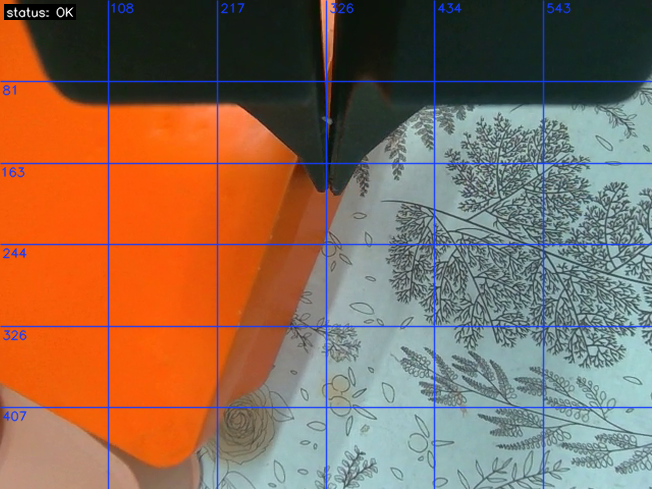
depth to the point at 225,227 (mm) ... 147
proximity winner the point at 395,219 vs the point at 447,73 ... point at 447,73
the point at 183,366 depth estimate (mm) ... 149
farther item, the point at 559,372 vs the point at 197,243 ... point at 559,372
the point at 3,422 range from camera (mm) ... 216
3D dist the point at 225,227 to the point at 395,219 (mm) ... 88
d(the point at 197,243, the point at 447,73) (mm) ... 129
